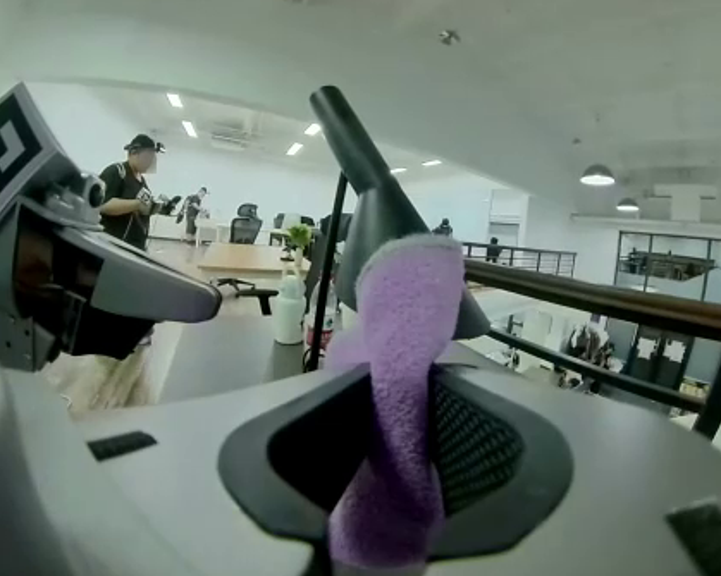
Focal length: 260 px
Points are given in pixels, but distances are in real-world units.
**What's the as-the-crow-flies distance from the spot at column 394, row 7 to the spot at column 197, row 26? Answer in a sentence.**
Going straight from the spot at column 394, row 7 to the spot at column 197, row 26 covers 1.99 metres.

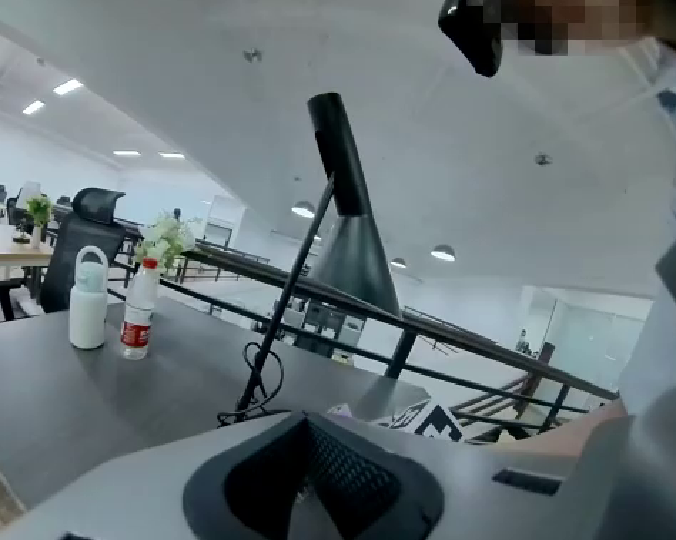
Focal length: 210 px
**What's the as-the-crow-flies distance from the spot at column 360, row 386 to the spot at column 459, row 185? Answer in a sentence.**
Going straight from the spot at column 360, row 386 to the spot at column 459, row 185 covers 4.05 metres.

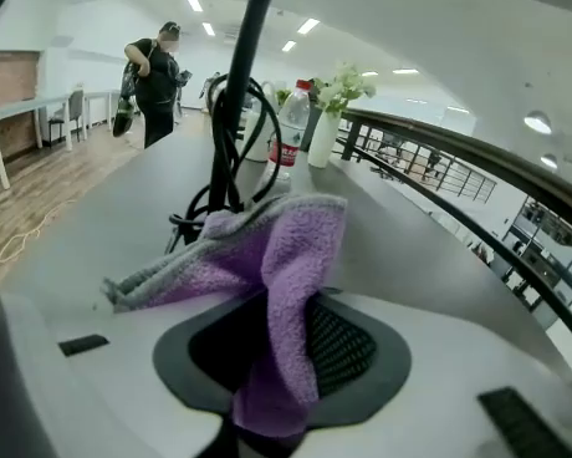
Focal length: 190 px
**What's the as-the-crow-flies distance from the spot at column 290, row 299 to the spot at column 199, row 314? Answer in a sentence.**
Going straight from the spot at column 290, row 299 to the spot at column 199, row 314 covers 0.04 metres.

